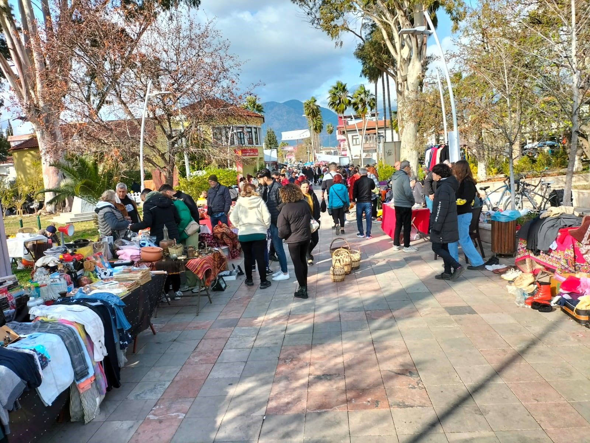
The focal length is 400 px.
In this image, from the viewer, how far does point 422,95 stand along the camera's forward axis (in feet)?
61.7

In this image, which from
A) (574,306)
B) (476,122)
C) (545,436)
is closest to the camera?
(545,436)

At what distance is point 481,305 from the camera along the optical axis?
17.3 feet

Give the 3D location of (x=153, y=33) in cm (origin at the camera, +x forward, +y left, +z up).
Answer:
(1716, 602, 798)

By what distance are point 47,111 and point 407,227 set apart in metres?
16.6

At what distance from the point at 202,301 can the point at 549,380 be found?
471cm

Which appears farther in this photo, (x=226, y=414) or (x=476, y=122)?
(x=476, y=122)

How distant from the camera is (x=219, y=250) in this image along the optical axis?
6848 millimetres

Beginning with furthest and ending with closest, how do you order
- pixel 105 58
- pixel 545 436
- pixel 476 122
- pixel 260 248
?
pixel 105 58 > pixel 476 122 > pixel 260 248 > pixel 545 436

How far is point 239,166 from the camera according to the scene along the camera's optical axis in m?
18.1

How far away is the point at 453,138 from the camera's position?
10.7 meters

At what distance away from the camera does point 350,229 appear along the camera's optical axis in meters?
12.0

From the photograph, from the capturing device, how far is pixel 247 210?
639 centimetres

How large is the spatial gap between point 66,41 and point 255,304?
16103 millimetres

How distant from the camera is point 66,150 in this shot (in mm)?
17516

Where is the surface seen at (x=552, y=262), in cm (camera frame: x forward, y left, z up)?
(526, -335, -54)

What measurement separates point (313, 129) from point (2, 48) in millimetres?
48074

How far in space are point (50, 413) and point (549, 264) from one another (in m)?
5.70

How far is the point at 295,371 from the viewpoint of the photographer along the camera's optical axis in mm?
3932

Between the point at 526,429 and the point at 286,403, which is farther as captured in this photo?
the point at 286,403

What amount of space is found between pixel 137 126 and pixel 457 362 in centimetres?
1696

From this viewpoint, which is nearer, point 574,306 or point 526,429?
point 526,429

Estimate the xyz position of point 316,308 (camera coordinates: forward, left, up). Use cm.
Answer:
(567, -30, -122)
